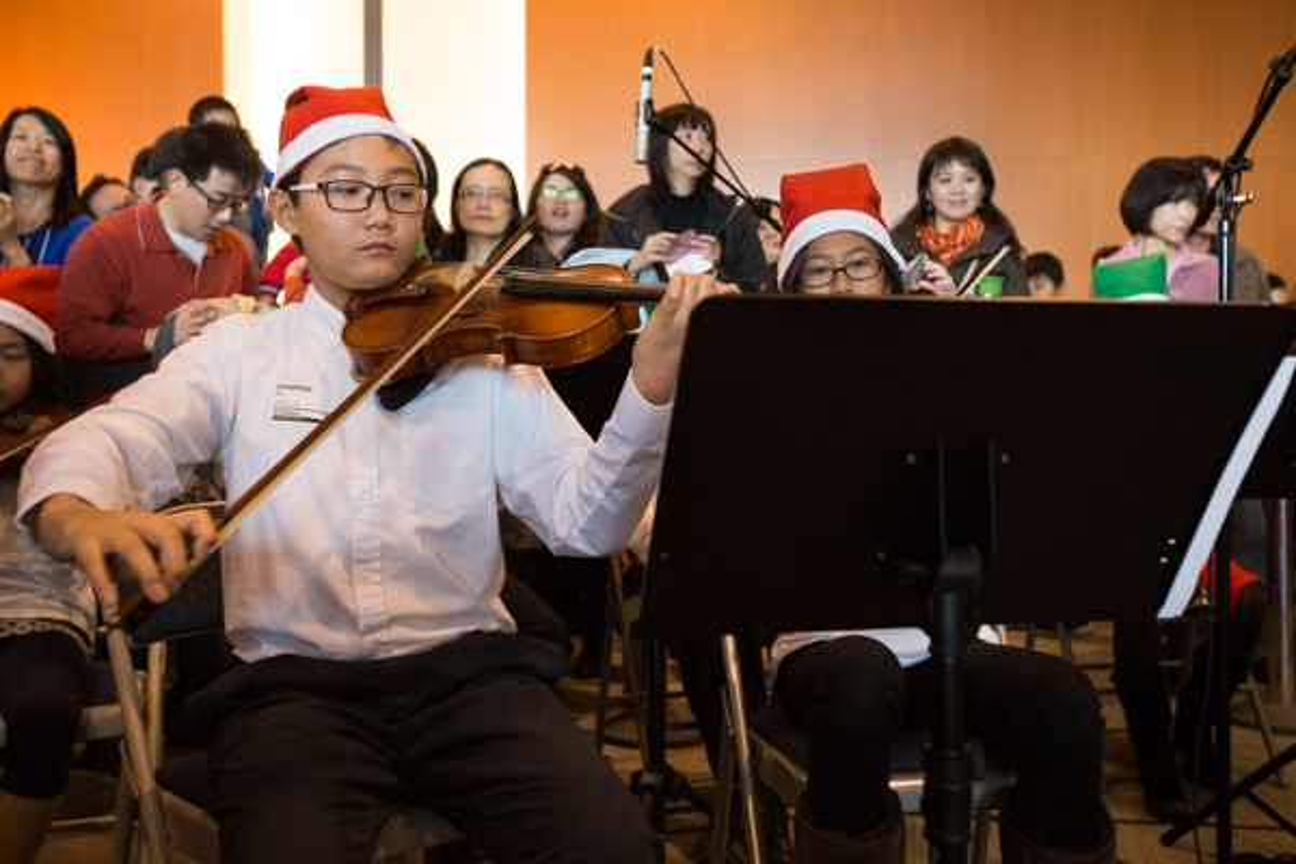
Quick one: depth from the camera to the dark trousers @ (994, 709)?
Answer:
Approximately 229.9 cm.
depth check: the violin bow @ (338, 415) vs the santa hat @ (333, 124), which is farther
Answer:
The santa hat.
